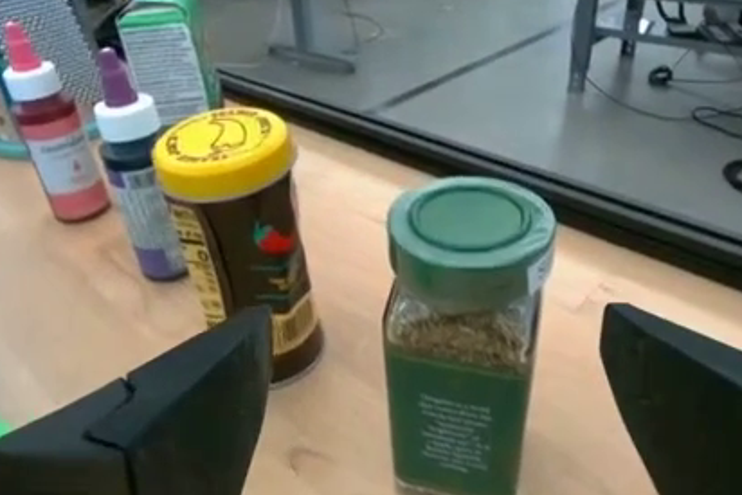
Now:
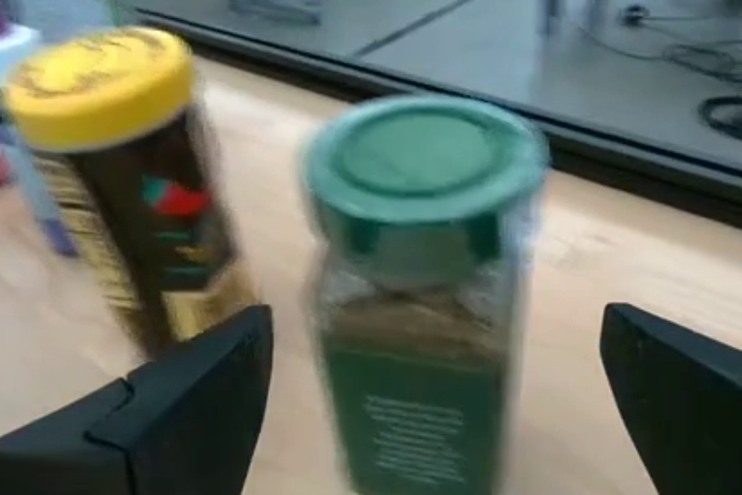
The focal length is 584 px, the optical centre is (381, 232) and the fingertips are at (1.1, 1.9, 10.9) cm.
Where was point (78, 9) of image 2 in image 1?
[178, 77]
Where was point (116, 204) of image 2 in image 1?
[224, 242]
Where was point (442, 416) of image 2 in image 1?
[476, 413]
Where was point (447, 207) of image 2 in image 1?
[488, 259]
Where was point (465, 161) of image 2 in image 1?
[503, 228]
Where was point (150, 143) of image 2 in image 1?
[258, 197]
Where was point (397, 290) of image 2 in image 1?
[449, 315]
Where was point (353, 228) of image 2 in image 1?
[421, 269]
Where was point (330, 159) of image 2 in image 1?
[407, 220]
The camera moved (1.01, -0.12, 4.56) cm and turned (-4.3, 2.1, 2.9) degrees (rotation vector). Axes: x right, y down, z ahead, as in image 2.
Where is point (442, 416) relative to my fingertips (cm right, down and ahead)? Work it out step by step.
Same point in image 1: (476, 413)
Lens distortion: small
With the camera's turn undone = (476, 413) rotated by (4.3, -2.1, -2.9) degrees = (460, 361)
Disparity in y = 361 - 416 = -55 px
Pixels from centre = 361 - 232 = 129 px
Depth = (focal length * move down - pixels from centre * move ahead) / disparity = (584 * (-0.12) - 129 * 4.56) / (-55) = (-70.08 - 588.24) / (-55) = -658.32 / (-55) = 12.0 cm
Right of the camera = (x - centre x) * depth / focal length = (442 - 381) * 12.0 / 584 = 1.3 cm
Down from the camera = (y - centre y) * depth / focal length = (416 - 232) * 12.0 / 584 = 3.8 cm
From the fingertips = (right, down, depth) - fingertips = (1.3, 3.8, 12.0) - (1.1, 1.9, 10.9) = (0.2, 1.9, 1.1) cm
Is that point where the fingertips would close? no
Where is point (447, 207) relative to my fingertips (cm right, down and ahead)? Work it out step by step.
Same point in image 1: (488, 259)
Lens distortion: small
With the camera's turn undone = (488, 259) rotated by (4.3, -2.1, -2.9) degrees = (466, 210)
Disparity in x = 466 - 447 = 19 px
Pixels from centre = 466 - 381 = 85 px
Depth = (focal length * move right - pixels from centre * move ahead) / disparity = (584 * 1.01 - 85 * 4.56) / 19 = (589.84 - 387.6) / 19 = 202.24 / 19 = 10.6 cm
Right of the camera = (x - centre x) * depth / focal length = (447 - 381) * 10.6 / 584 = 1.2 cm
Down from the camera = (y - centre y) * depth / focal length = (207 - 232) * 10.6 / 584 = -0.5 cm
From the fingertips = (right, down, depth) - fingertips = (1.2, -0.5, 10.6) - (1.1, 1.9, 10.9) = (0.1, -2.4, -0.3) cm
Is that point where the fingertips would close? no
